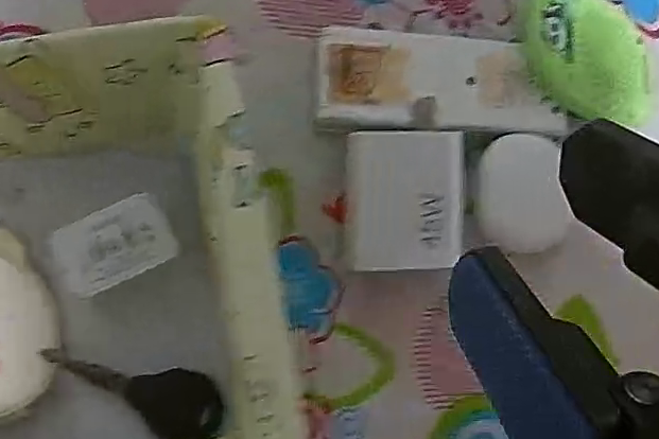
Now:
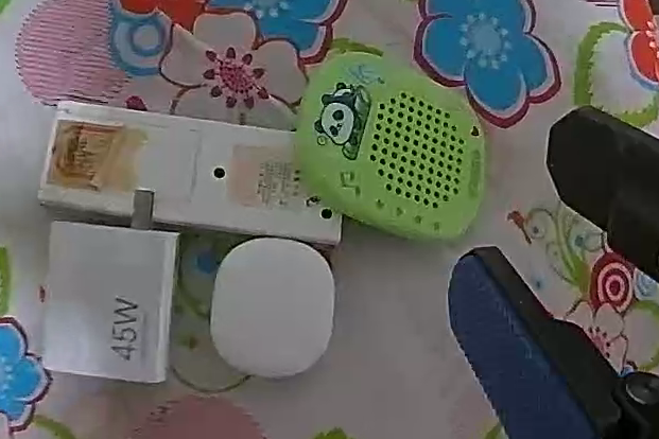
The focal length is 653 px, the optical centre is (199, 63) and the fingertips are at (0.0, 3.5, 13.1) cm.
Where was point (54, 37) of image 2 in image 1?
out of view
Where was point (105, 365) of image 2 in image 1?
[415, 256]
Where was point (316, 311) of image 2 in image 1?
[560, 191]
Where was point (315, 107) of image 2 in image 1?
[537, 21]
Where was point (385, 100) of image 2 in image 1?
[582, 14]
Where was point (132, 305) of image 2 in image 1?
[434, 198]
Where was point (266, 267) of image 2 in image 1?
[520, 158]
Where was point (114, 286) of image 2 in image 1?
[416, 183]
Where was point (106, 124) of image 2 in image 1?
[373, 45]
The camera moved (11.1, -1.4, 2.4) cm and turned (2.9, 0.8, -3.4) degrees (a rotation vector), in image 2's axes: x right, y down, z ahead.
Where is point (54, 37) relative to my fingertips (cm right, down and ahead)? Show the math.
Same point in image 1: out of view, so can't triangulate
Estimated depth ≈ 30.4 cm
Right of the camera = (x − centre x) × depth ÷ focal length = (54 − 199) × 30.4 ÷ 653 = -6.8 cm
Down from the camera = (y − centre y) × depth ÷ focal length = (37 − 63) × 30.4 ÷ 653 = -1.2 cm
From the fingertips = (right, down, depth) − fingertips = (-6.8, -1.2, 30.4) − (0.0, 3.5, 13.1) = (-6.8, -4.7, 17.3) cm
Would the fingertips close on that exact spot? no
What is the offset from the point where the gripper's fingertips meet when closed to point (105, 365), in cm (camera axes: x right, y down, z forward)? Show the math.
Same point in image 1: (415, 256)
Lens distortion: too large to triangulate
Estimated depth ≈ 21.4 cm
Right of the camera ≈ -3.4 cm
Down from the camera ≈ 10.8 cm
From the fingertips = (right, down, depth) − fingertips = (-3.4, 10.8, 21.4) − (0.0, 3.5, 13.1) = (-3.4, 7.3, 8.3) cm
Would the fingertips close on that exact spot? no
